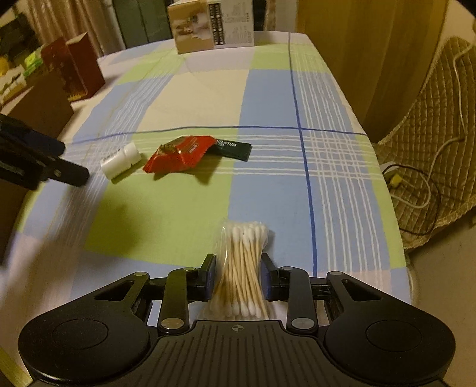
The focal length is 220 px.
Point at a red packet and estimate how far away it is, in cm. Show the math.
Position in the image: (182, 153)
Opposite edges: (174, 139), (184, 170)
Size in the image = √((184 - 174)² + (170 - 139)²) = 33 px
Physical size ≈ 3.2 cm
Depth = focal length × physical size / size in the image = 220 × 3.2 / 33 = 21.3 cm
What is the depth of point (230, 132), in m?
0.243
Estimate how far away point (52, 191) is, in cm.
23.2
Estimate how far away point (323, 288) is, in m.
0.083
